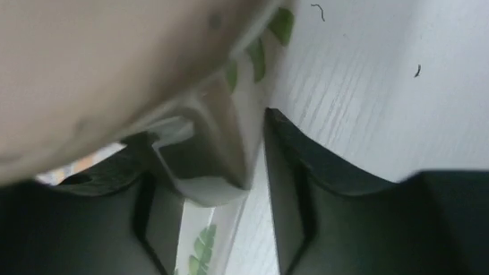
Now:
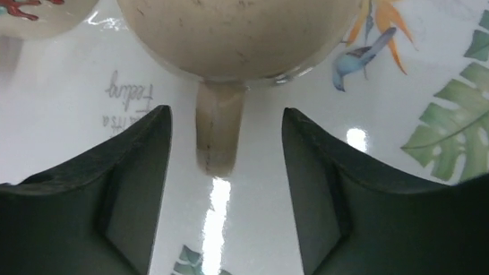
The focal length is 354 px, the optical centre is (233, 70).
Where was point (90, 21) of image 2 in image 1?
out of view
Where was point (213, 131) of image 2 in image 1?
moved
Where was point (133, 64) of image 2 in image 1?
out of view
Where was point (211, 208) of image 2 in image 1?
out of view
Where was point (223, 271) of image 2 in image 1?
out of view
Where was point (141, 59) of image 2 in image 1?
out of view
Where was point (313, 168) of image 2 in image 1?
on the gripper
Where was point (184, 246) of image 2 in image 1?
out of view
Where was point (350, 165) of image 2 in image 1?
on the gripper
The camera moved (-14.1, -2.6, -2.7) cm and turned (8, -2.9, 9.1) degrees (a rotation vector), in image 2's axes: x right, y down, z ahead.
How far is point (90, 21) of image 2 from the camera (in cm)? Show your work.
Same point in image 1: out of view, so can't triangulate
Depth ≈ 20.0 cm
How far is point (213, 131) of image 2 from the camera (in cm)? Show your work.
Same point in image 1: it moved, so can't triangulate
Depth ≈ 13.3 cm
